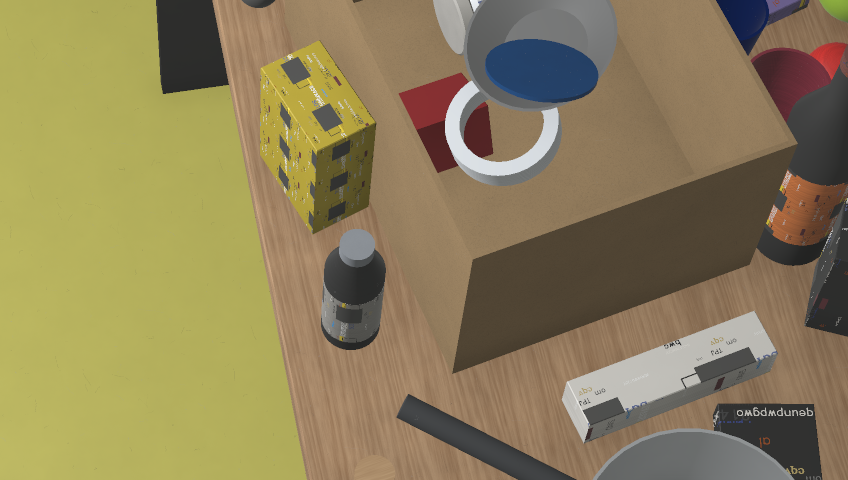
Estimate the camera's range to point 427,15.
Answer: ~7.6 ft
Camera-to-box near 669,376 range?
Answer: ~6.9 ft
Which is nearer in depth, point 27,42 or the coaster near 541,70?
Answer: The coaster near 541,70
